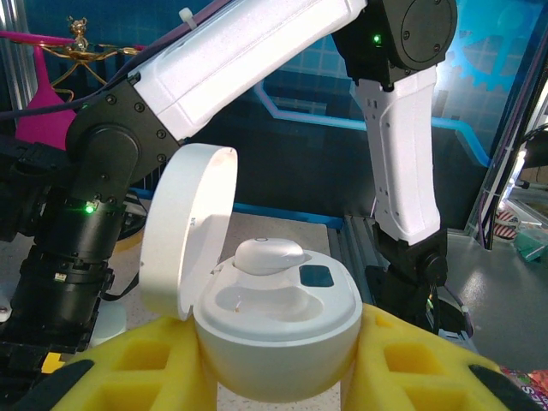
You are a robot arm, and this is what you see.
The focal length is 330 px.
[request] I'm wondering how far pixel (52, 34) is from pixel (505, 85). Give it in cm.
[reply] 91.1 centimeters
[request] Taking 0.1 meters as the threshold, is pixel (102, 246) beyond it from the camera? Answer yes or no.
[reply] yes
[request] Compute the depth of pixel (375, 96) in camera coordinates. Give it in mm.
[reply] 315 millimeters
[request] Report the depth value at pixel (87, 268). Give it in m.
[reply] 0.253 meters
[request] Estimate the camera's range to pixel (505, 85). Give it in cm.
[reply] 64.1 centimeters
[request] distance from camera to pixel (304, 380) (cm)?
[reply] 7.1 centimeters
